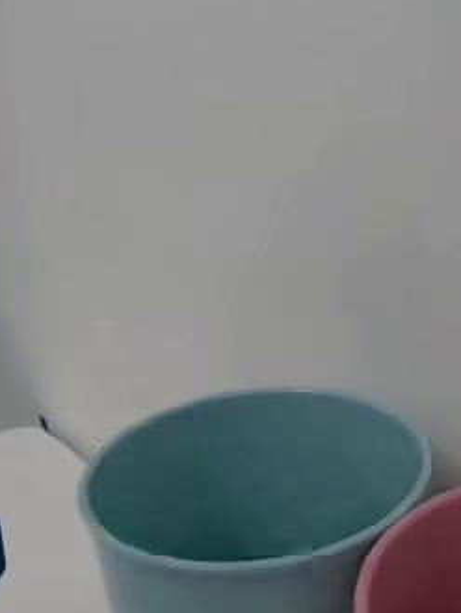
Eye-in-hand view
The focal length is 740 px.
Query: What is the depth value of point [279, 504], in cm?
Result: around 42.8 cm
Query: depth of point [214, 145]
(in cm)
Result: around 48.3 cm
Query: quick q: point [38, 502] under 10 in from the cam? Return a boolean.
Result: false
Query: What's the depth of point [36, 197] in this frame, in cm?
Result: around 76.0 cm
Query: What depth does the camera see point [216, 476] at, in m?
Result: around 0.426 m
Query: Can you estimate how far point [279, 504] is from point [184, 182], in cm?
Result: around 23.4 cm
